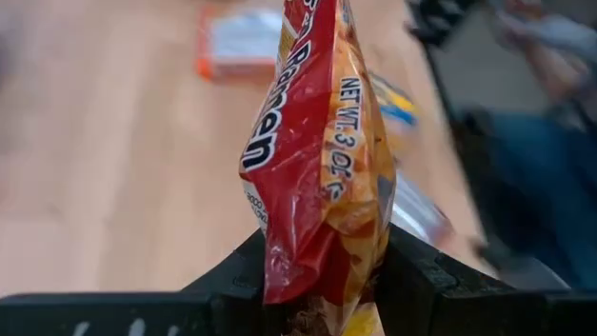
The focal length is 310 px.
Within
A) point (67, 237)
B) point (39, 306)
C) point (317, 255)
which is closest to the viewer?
point (39, 306)

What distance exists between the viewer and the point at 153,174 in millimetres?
329

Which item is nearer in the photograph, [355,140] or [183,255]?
[355,140]

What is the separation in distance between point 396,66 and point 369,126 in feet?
1.52

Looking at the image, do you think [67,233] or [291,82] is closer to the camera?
[291,82]

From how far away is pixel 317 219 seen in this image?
0.06 metres

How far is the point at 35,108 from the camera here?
339mm

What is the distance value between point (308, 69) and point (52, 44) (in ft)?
1.48

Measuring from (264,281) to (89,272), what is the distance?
291 millimetres

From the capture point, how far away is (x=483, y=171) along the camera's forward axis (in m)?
0.39

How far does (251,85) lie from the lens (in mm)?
411

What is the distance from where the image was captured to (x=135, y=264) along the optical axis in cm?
28.6

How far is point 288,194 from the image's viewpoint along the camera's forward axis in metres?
0.07

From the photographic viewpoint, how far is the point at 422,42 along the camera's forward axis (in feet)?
1.74

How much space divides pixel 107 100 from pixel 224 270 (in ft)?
1.23

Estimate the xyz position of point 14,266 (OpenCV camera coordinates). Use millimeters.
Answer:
(-248, 87, 267)

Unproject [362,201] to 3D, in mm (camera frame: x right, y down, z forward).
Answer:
(13, 7, 63)
